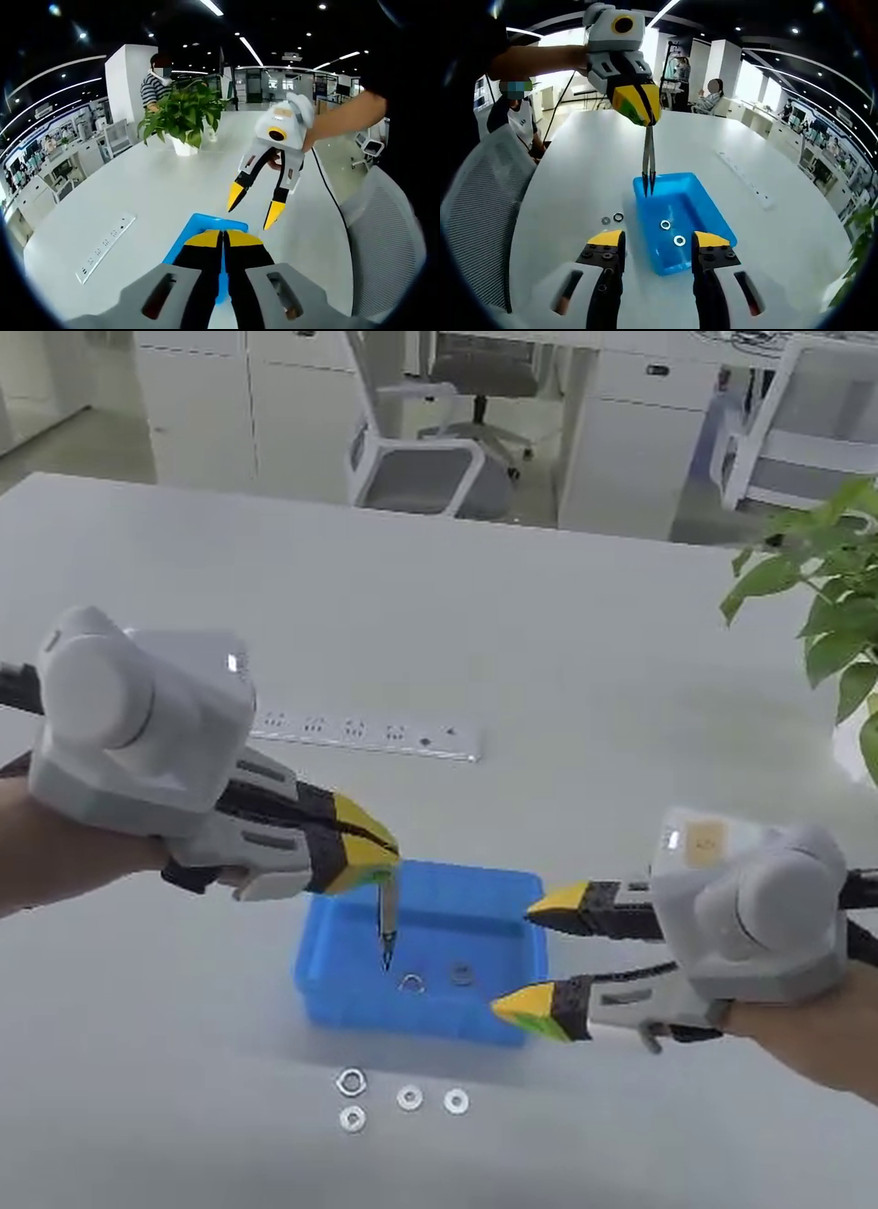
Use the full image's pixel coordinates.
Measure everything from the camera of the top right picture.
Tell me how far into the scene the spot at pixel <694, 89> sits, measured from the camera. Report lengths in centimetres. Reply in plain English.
The z-distance from the camera to the spot at pixel <694, 89> is 374.2 cm.

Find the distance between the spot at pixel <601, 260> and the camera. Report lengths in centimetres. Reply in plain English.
The camera is separated from the spot at pixel <601, 260> by 6.7 cm.

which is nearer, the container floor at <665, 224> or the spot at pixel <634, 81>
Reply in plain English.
Measured from the camera, the closer of the container floor at <665, 224> and the spot at pixel <634, 81> is the spot at pixel <634, 81>.

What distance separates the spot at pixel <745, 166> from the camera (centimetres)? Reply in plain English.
As far as I can tell, the spot at pixel <745, 166> is 44.6 cm from the camera.

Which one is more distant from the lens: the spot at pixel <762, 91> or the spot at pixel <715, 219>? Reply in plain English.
For the spot at pixel <762, 91> versus the spot at pixel <715, 219>, the deeper object is the spot at pixel <762, 91>.

